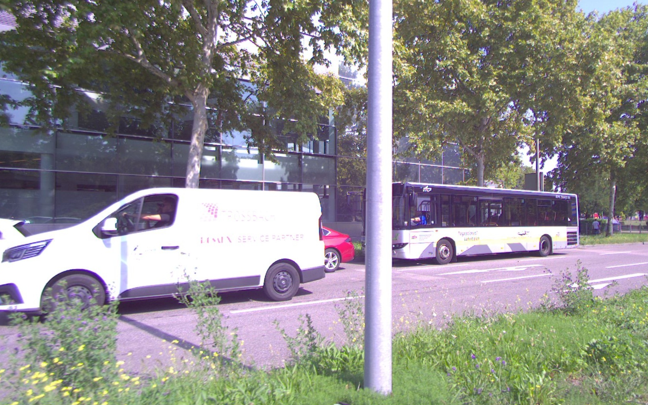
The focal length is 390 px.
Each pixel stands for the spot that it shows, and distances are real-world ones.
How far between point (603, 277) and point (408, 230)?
5276 millimetres

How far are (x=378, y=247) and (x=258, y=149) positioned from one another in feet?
55.9

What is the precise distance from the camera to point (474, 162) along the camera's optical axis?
20.7m

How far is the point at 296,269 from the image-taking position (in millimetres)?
7156

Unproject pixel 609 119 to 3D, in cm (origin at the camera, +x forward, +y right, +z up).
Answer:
(2461, 1860, 521)

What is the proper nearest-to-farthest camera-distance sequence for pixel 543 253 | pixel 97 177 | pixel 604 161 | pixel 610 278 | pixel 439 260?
pixel 610 278 → pixel 439 260 → pixel 543 253 → pixel 97 177 → pixel 604 161

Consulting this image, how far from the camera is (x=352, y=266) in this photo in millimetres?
11870

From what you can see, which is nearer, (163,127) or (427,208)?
(427,208)

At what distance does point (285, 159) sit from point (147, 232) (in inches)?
1080

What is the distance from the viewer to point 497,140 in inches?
847

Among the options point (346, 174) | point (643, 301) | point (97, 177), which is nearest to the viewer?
point (643, 301)

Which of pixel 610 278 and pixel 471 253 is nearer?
pixel 610 278

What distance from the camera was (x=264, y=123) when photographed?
18.0 meters

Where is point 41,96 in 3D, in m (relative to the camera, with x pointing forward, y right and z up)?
(14.45, -10.02, 3.62)

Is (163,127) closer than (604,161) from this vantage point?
Yes

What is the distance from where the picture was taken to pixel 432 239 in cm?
1288

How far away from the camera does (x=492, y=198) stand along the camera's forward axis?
1721 centimetres

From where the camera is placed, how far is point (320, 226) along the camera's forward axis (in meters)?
7.48

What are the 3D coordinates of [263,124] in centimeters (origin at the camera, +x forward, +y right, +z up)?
(1704, -259, 324)

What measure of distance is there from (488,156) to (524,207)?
10.6 ft

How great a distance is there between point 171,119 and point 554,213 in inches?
789

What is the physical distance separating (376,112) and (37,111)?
16068 millimetres

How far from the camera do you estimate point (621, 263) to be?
39.9ft
